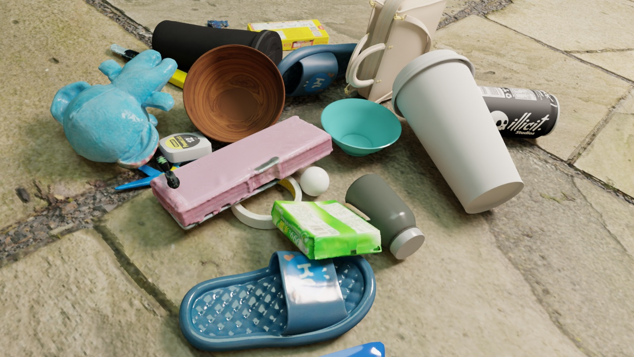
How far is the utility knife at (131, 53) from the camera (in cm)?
79.3
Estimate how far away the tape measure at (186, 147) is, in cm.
64.5
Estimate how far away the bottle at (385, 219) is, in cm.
57.2
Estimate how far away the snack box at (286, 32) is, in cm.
91.5
